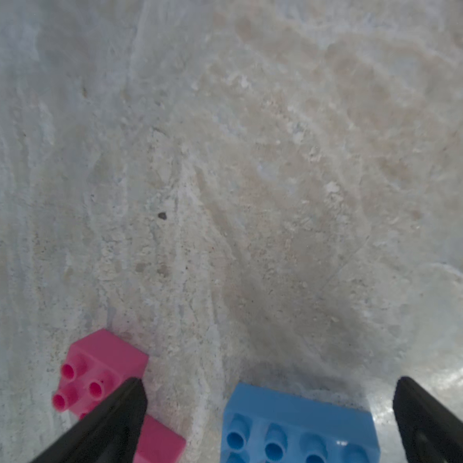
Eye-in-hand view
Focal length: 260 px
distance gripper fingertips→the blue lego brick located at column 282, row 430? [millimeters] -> Something like 28 millimeters.
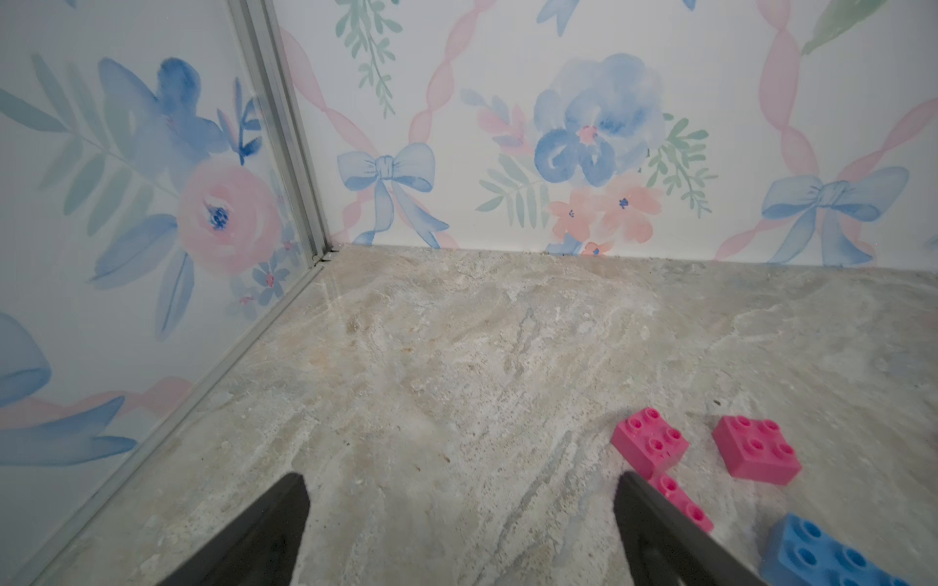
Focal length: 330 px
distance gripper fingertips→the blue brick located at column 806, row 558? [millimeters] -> Something like 199 millimeters.
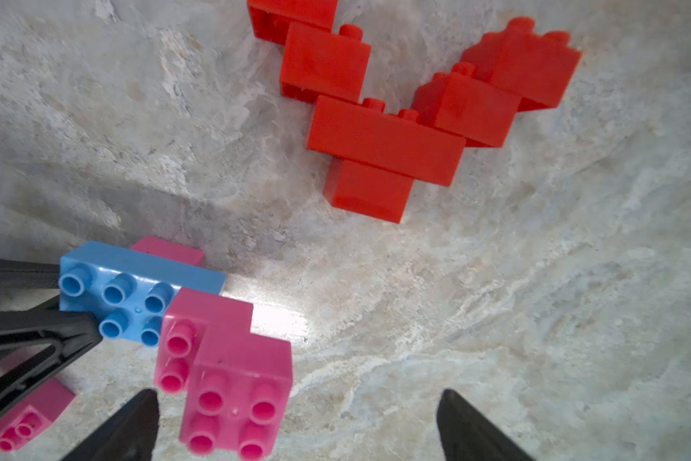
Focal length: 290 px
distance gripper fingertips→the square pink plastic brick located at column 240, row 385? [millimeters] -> Something like 23 millimeters.
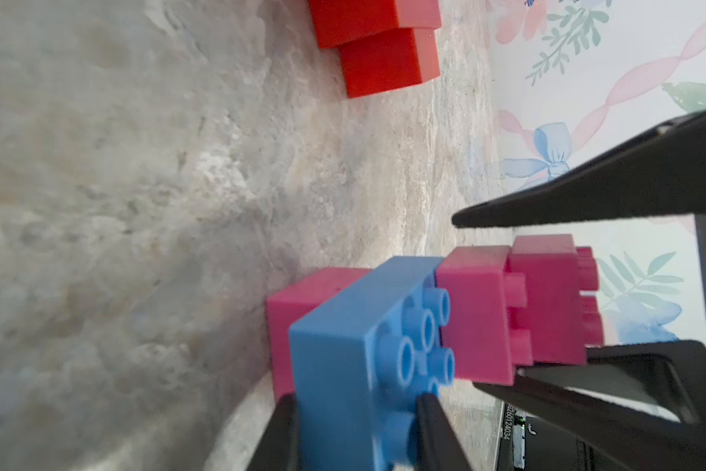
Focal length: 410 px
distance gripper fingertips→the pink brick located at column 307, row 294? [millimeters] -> Something like 31 millimeters.
